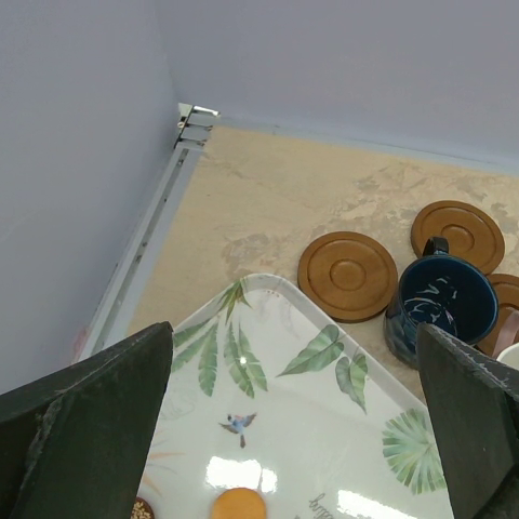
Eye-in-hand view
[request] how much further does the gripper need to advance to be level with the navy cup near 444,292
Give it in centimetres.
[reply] 17.3 centimetres
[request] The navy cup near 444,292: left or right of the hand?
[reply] right
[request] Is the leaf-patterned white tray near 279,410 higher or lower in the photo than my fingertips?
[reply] lower
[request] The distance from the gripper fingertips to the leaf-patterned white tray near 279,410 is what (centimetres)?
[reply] 26.4 centimetres
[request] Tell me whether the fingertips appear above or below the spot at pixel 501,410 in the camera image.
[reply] above
